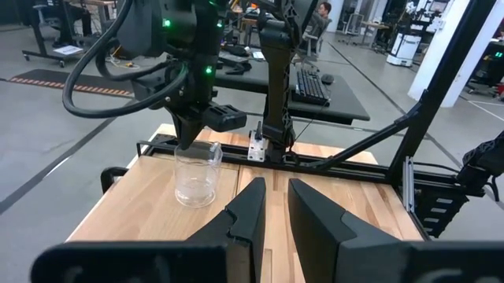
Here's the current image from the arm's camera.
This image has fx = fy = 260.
I need the width of the cup. Use centimetres. Roughly is fine.
7

How far away from the viewer does the cup sit (centimetres)? Roughly is fine.
42

Looking at this picture, how long is the cup (centimetres)? Roughly is fine.
11

